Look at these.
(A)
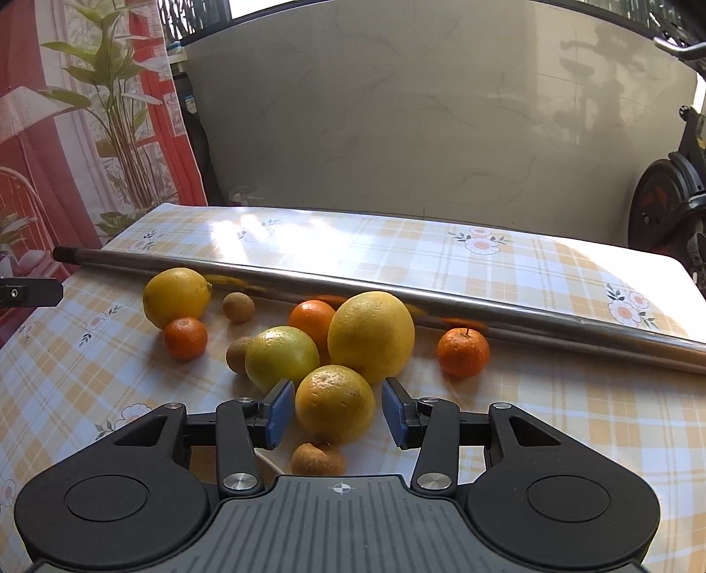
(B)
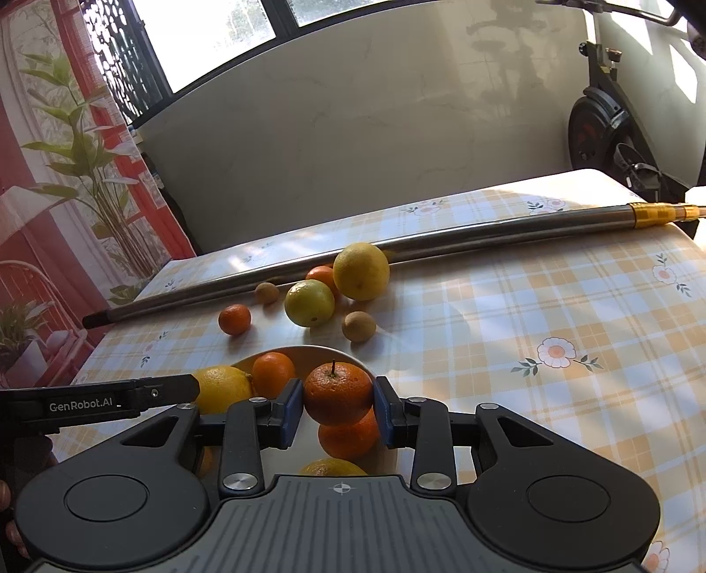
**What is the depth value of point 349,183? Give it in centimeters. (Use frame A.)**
140cm

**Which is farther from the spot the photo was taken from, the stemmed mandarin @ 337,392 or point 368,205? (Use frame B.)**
Point 368,205

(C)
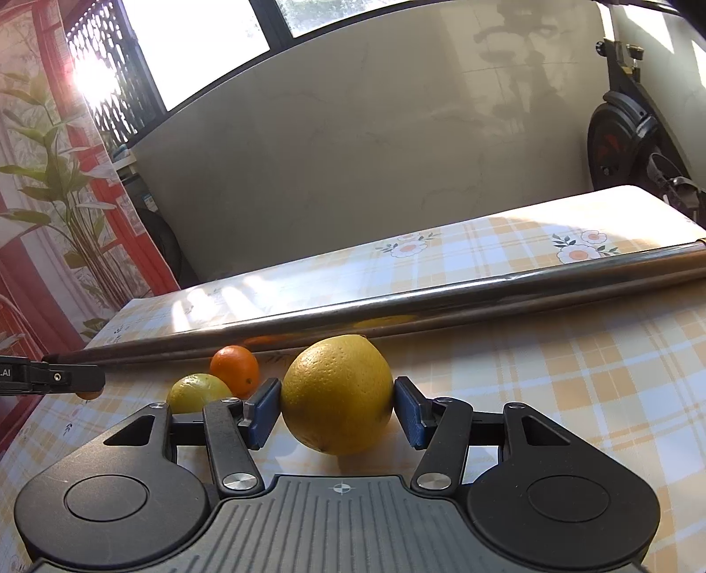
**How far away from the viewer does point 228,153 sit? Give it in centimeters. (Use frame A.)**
150cm

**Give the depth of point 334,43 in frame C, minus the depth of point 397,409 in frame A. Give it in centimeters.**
84cm

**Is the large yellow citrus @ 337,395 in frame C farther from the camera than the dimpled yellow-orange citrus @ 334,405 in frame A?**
No

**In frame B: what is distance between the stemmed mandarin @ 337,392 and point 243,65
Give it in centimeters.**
156cm

